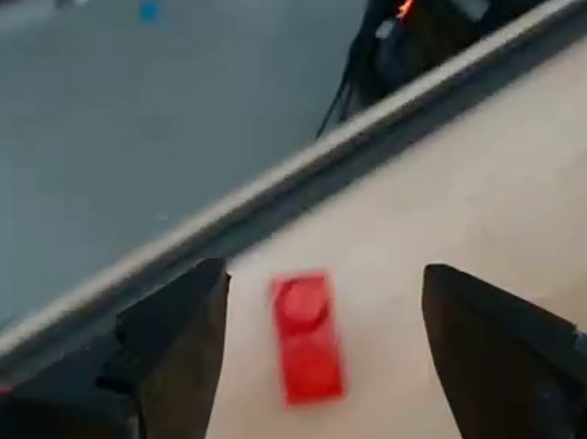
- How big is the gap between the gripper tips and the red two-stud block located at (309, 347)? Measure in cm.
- 16.3 cm
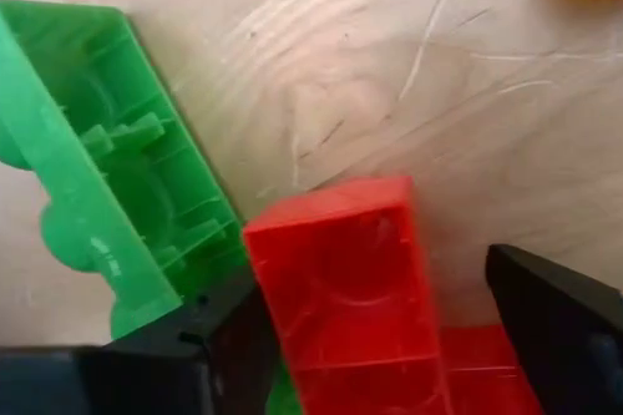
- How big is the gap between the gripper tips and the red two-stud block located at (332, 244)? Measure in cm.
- 3.4 cm
